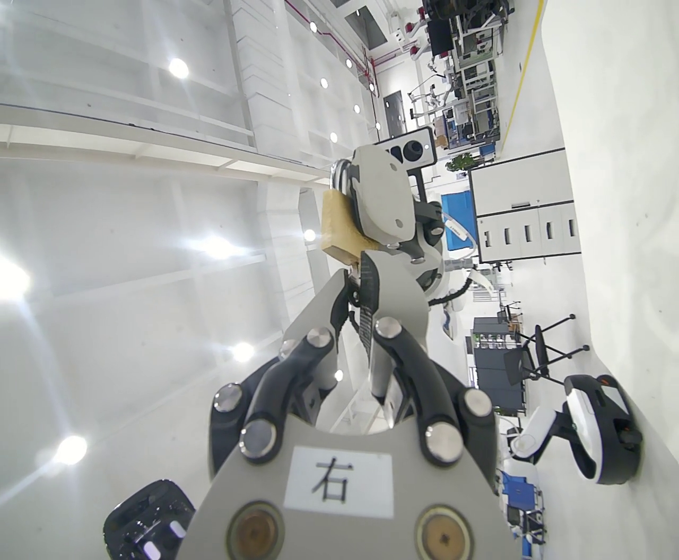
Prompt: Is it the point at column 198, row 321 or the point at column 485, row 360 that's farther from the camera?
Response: It would be the point at column 485, row 360.

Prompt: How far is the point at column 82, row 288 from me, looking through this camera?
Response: It's about 264 centimeters away.

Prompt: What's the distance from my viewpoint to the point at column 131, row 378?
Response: Depth: 295 centimeters.

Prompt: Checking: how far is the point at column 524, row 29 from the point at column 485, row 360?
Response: Estimated: 489 centimeters.

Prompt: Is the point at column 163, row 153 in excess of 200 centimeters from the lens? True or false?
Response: True

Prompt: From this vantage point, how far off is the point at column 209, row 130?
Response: That's 394 centimeters.

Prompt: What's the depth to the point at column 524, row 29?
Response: The depth is 278 centimeters.

